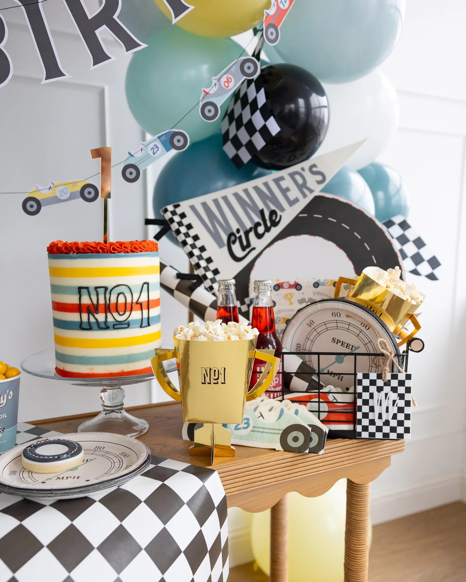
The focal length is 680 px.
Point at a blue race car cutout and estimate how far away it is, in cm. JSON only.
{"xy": [274, 427], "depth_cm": 103.0}
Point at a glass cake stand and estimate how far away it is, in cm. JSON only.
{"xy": [107, 394], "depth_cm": 111.2}
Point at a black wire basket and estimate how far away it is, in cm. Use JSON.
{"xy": [338, 397], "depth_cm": 107.3}
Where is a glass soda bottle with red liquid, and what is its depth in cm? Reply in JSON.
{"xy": [266, 336], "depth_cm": 108.1}
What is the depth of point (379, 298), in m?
1.118
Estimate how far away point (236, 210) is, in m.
1.285
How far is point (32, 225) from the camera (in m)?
1.354
